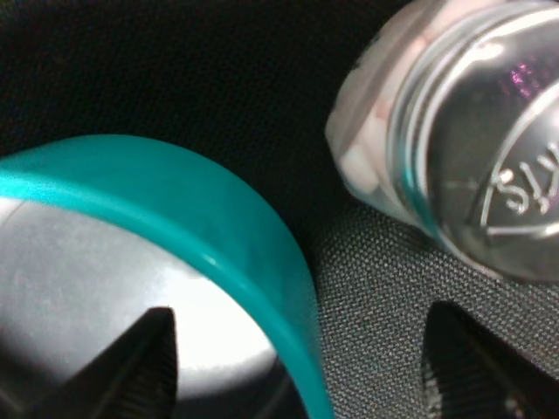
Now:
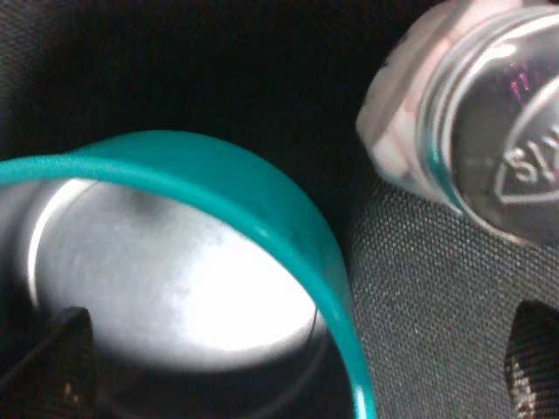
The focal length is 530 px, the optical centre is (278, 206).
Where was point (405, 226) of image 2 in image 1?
[378, 241]
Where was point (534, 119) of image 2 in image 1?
[527, 134]
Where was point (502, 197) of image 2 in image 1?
[488, 228]
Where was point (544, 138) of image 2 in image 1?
[539, 158]
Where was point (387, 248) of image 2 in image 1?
[359, 264]
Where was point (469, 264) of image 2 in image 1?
[446, 281]
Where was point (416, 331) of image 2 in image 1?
[389, 353]
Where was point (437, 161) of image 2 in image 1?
[411, 182]
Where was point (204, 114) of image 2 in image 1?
[159, 118]
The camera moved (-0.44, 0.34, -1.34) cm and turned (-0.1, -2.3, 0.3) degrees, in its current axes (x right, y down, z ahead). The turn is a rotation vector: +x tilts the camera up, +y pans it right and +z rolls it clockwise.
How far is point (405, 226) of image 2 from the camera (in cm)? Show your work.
Match in image 1: (378, 241)
Lens distortion: small
Without the rotation = (378, 241) rotated by (0.1, 2.3, -0.3) degrees = (400, 240)
Parallax in y = 240 − 226 = 14 px
Pixels from centre = 240 − 206 = 34 px
Depth = (focal length × move down − pixels from centre × move ahead) / parallax = (530 × 0.34 − 34 × (-1.34)) / 14 = (180.2 − (-45.56)) / 14 = 225.76 / 14 = 16.1 cm
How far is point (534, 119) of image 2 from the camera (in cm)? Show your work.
Match in image 1: (527, 134)
Lens distortion: small
Without the rotation = (527, 134) rotated by (0.1, 2.3, -0.3) degrees = (553, 130)
Parallax in x = 553 − 534 = 19 px
Pixels from centre = 553 − 278 = 275 px
Depth = (focal length × move right − pixels from centre × move ahead) / parallax = (530 × (-0.44) − 275 × (-1.34)) / 19 = (-233.2 − (-368.5)) / 19 = 135.3 / 19 = 7.1 cm
